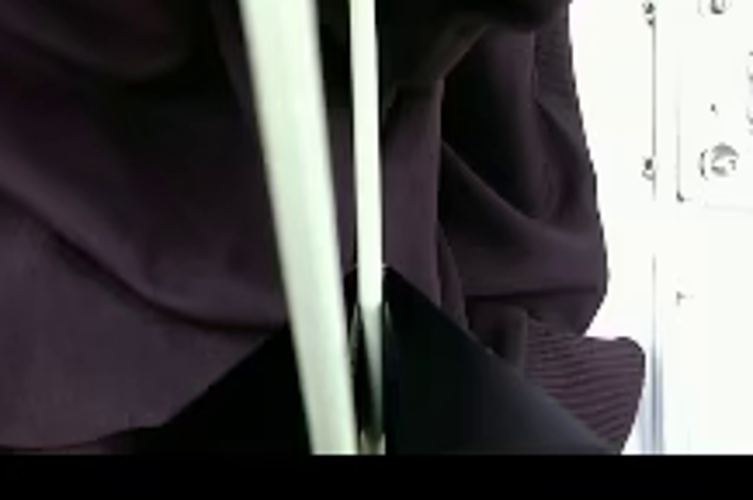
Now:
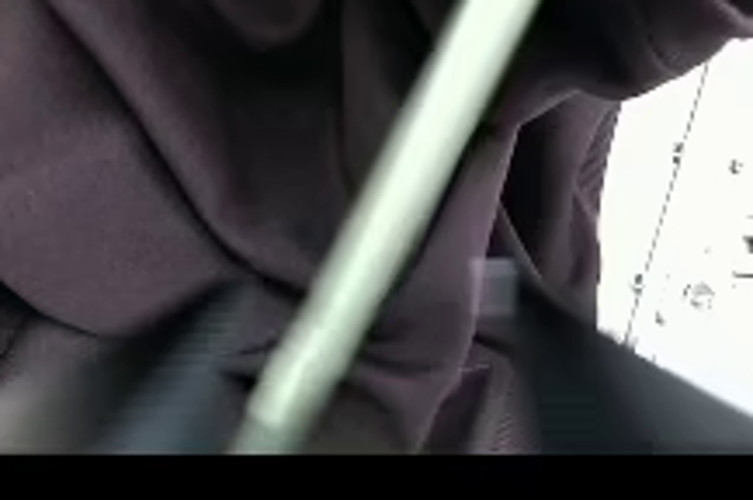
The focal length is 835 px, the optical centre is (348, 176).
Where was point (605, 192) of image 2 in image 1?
[578, 89]
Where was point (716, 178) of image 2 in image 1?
[701, 25]
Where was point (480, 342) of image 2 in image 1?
[481, 302]
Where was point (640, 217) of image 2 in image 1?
[626, 99]
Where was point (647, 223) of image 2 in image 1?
[637, 103]
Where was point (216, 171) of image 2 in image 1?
[136, 241]
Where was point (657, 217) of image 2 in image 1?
[646, 92]
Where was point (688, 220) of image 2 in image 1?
[682, 82]
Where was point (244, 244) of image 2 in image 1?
[188, 304]
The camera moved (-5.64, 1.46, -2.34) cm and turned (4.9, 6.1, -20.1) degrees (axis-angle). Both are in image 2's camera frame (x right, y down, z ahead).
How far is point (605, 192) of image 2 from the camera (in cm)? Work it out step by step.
Match in image 1: (578, 89)
Lens distortion: small
With the camera's turn undone = (578, 89) rotated by (-4.9, -6.1, 20.1) degrees = (489, 227)
Shift in x = 489 - 605 = -116 px
Pixels from centre = 489 - 348 = 141 px
Depth = (focal length × move right - pixels from centre × move ahead) / shift = (835 × (-5.64) - 141 × (-2.34)) / (-116) = (-4709.4 - (-329.94)) / (-116) = -4379.46 / (-116) = 37.8 cm
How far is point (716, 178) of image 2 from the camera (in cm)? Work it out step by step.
Match in image 1: (701, 25)
Lens distortion: small
With the camera's turn undone = (701, 25) rotated by (-4.9, -6.1, 20.1) degrees = (617, 210)
Shift in x = 617 - 716 = -99 px
Pixels from centre = 617 - 348 = 269 px
Depth = (focal length × move right - pixels from centre × move ahead) / shift = (835 × (-5.64) - 269 × (-2.34)) / (-99) = (-4709.4 - (-629.46)) / (-99) = -4079.94 / (-99) = 41.2 cm
